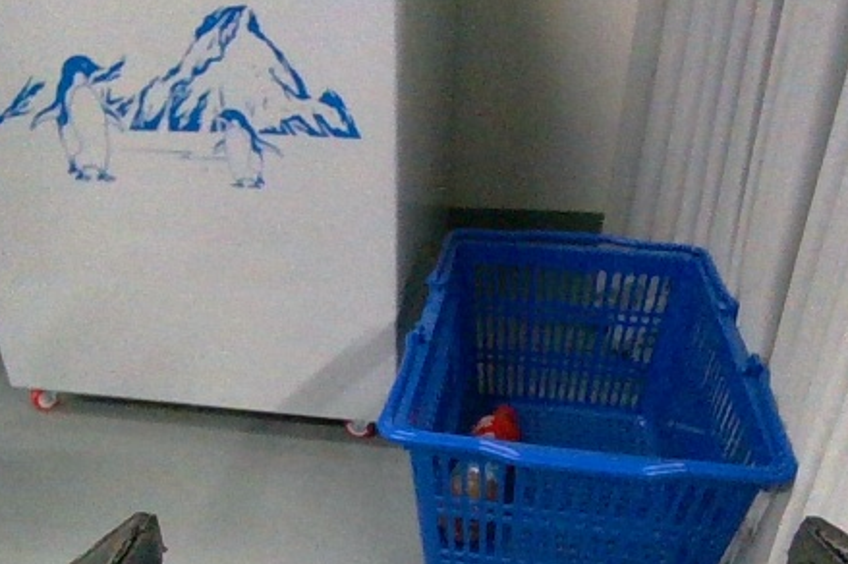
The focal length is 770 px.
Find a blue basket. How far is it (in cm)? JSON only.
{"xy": [601, 522], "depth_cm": 69.7}
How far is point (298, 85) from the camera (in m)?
0.775
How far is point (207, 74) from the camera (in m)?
0.779
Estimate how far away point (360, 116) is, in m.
0.787
